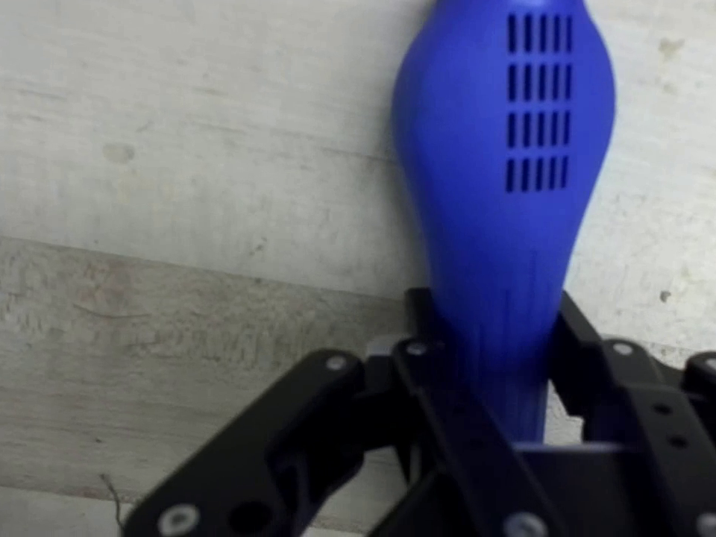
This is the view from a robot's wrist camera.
When you look at this photo, can you tell me which of the two, the blue handle at (506, 111) or the spot at pixel (356, 507), is positioned farther away from the camera that took it?
The spot at pixel (356, 507) is further away.
Please report the distance between the lens and the spot at pixel (649, 343). I need it in m. Round it.
0.17 m.
How much farther away does the spot at pixel (195, 406) sit than the spot at pixel (371, 364), in m? Round it.
The spot at pixel (195, 406) is farther by 0.06 m.
How far apart are the blue handle at (506, 111) and the spot at pixel (371, 364) in real space, point to point, in m? Round it.
I get 0.06 m.
Could you tell me how far apart the spot at pixel (1, 209) and the spot at pixel (649, 343) really are, in m? Round it.
Best guess: 0.21 m.
how far is the spot at pixel (494, 192) from the spot at pixel (395, 266) in real life
I need it in m. Round it.
Looks like 0.05 m.
Need depth of the spot at pixel (494, 192) from the camera. I need it in m. Round it.
Close to 0.12 m.
What's the distance to the spot at pixel (395, 266) from the camera position, in m? Round it.
The depth is 0.17 m.
